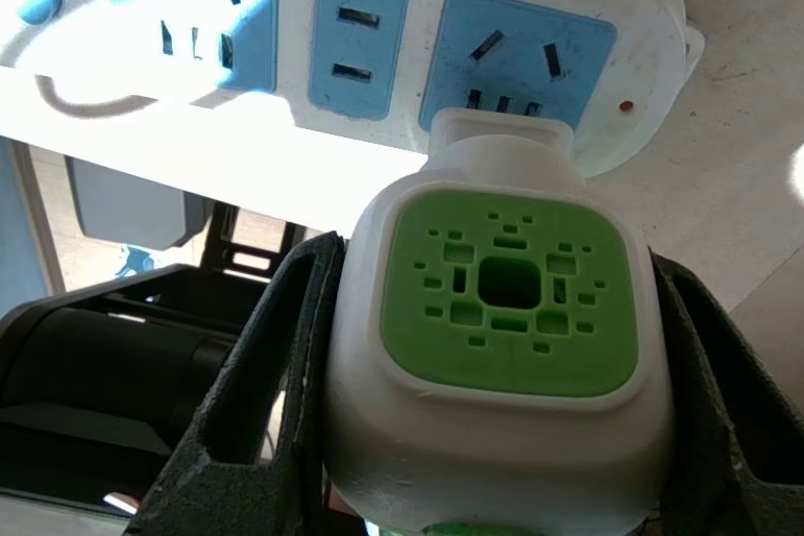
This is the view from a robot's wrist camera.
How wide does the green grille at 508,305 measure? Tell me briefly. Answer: About 1.5 inches.
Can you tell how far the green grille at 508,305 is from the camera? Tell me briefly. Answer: Depth: 4.3 inches.
